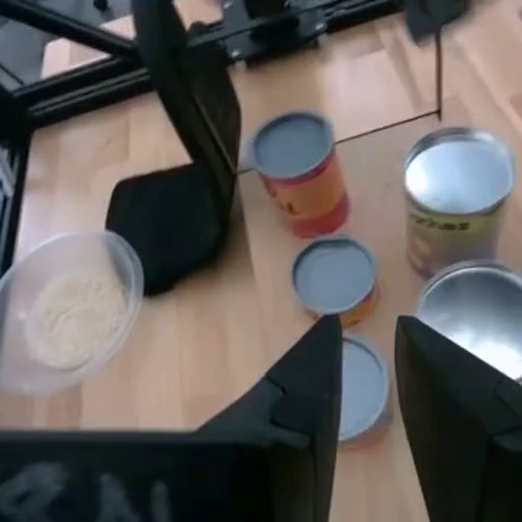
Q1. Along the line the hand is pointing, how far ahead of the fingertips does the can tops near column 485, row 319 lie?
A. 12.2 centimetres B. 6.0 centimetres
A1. A.

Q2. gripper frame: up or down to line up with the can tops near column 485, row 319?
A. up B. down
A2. B.

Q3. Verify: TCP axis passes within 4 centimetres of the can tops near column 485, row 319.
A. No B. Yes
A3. A.

